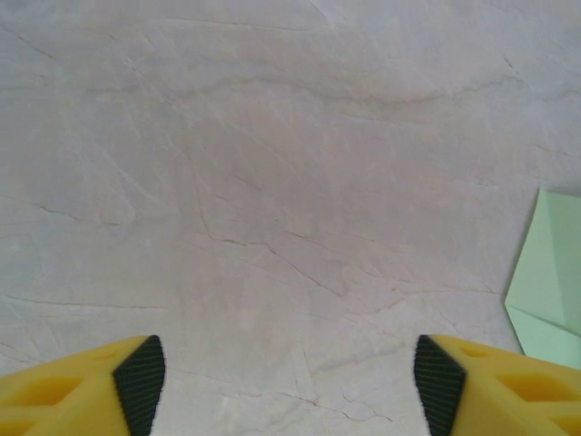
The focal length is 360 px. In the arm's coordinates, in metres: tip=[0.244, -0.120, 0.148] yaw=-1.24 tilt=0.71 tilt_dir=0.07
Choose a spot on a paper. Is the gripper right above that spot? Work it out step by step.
Paper: pixel (543, 299)
Going straight down, the gripper lands at: (239, 324)
Gap right in the picture ≈ 0.222 m
Gap up in the picture ≈ 0.015 m
Picture right, in the arm's axes = (cos(yaw), sin(yaw)) = (cos(-1.24), sin(-1.24)) = (0.325, -0.946)
Picture up, in the arm's axes = (-sin(yaw), cos(yaw)) = (0.946, 0.325)
Move = gap right * picture right + gap up * picture up = 0.222 * (0.325, -0.946) + 0.015 * (0.946, 0.325) = (0.086, -0.205) m
Goal = tip + move = (0.244, -0.120) + (0.086, -0.205) = (0.330, -0.325) m
Distance to move = sqrt(0.086^2 + (-0.205)^2) = 0.222 m
Lined up (within 0.02 m)? 0.222 >= 0.02, so no
